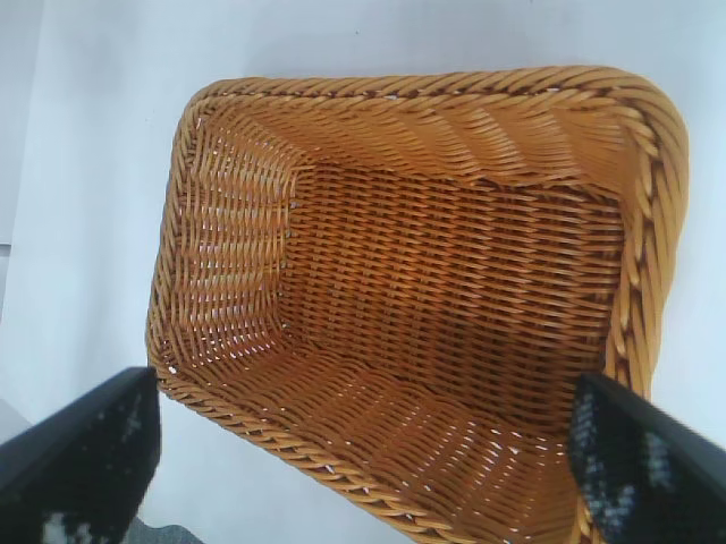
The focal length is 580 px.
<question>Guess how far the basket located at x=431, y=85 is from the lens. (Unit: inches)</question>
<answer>About 9.7 in</answer>
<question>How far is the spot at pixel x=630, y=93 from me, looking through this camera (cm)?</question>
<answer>About 19.1 cm</answer>
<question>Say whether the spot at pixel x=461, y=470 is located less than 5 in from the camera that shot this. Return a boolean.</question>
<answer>False</answer>
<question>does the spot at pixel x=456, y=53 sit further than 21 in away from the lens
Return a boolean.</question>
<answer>False</answer>
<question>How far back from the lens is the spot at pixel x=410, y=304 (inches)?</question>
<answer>About 13.3 in</answer>
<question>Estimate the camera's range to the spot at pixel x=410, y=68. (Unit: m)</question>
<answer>About 0.351 m</answer>
